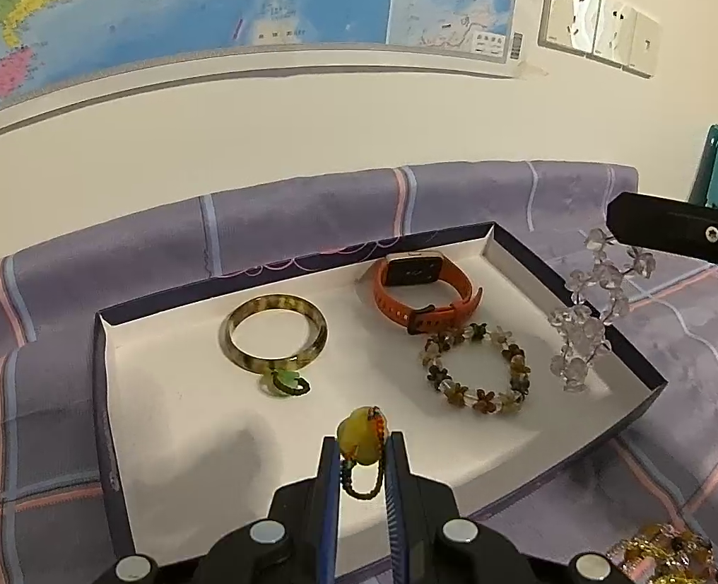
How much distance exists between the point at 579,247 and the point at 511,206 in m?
0.091

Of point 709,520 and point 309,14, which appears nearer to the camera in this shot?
point 709,520

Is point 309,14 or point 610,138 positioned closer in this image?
point 309,14

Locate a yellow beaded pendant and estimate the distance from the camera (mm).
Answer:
(361, 435), 124 mm

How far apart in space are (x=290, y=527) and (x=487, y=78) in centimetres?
41.4

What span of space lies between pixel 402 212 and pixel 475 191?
8.5 centimetres

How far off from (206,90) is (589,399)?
13.14 inches

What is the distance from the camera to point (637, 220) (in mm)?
130

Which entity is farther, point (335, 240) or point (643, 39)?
point (643, 39)

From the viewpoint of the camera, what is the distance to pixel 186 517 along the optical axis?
16.7 centimetres

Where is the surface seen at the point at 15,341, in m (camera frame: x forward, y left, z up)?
(0.262, 0.271, -0.030)

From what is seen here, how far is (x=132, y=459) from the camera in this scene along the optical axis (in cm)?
18.6

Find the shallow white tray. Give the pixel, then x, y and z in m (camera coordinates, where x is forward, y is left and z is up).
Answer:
(188, 420), at (0.209, 0.091, -0.066)

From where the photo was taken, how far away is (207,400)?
22.0 centimetres

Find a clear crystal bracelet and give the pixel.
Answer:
[591, 314]

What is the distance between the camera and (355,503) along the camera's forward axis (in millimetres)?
183

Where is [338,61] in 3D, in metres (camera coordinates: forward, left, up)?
(0.306, 0.016, 0.182)

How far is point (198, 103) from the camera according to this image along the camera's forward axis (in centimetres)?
27.9

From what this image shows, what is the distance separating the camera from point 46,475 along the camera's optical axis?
0.169 m

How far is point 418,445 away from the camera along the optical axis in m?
0.210
